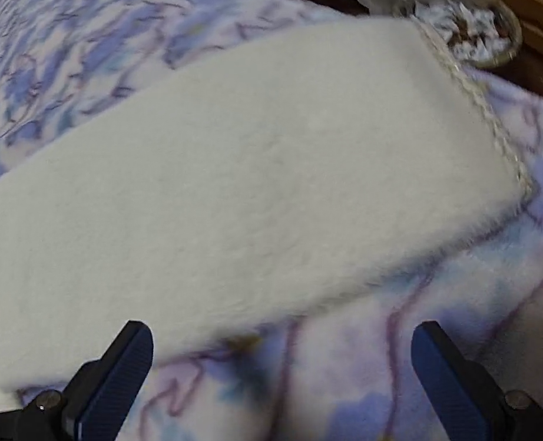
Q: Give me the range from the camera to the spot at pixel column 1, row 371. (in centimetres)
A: around 19.1 centimetres
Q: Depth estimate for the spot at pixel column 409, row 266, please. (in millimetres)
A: around 134 millimetres
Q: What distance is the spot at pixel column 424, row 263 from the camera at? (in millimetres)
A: around 133 millimetres
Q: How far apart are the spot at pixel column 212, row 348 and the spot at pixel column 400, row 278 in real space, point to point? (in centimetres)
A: around 8.6 centimetres
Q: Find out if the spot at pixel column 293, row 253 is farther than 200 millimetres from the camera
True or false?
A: false
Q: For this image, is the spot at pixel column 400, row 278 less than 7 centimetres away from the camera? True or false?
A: false
